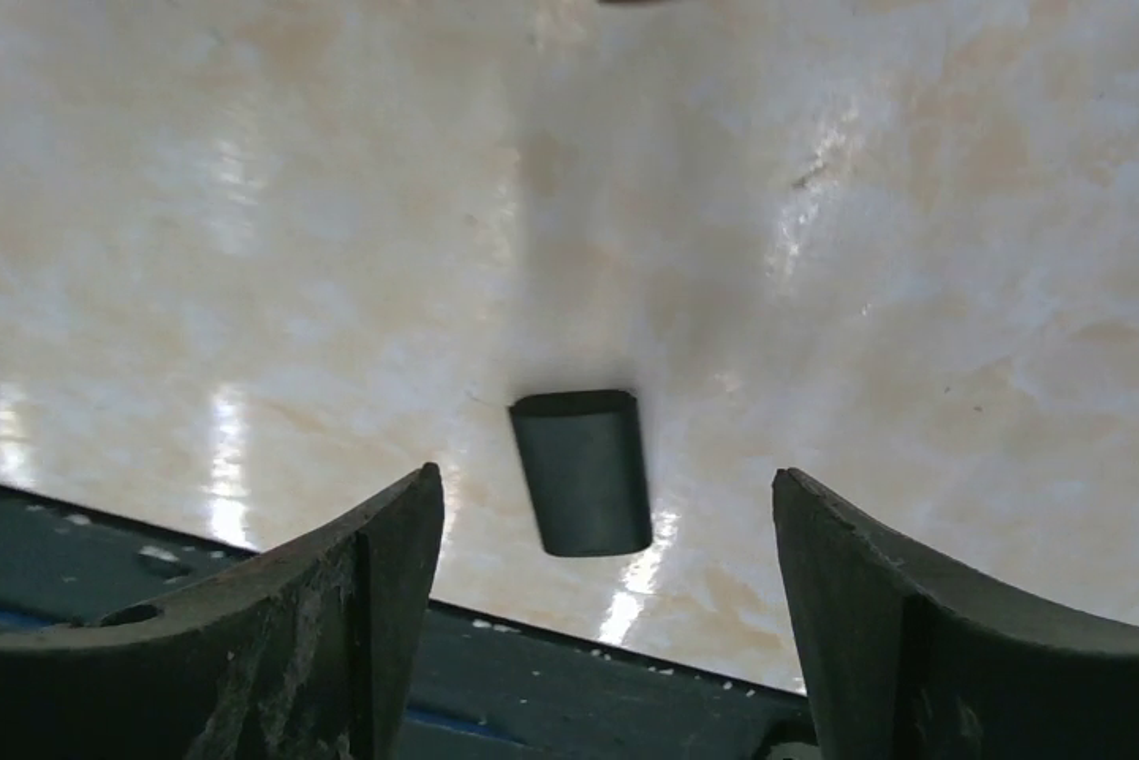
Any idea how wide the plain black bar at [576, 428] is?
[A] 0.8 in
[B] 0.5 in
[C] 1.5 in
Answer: [C]
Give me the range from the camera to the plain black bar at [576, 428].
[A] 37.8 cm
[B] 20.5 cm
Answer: [B]
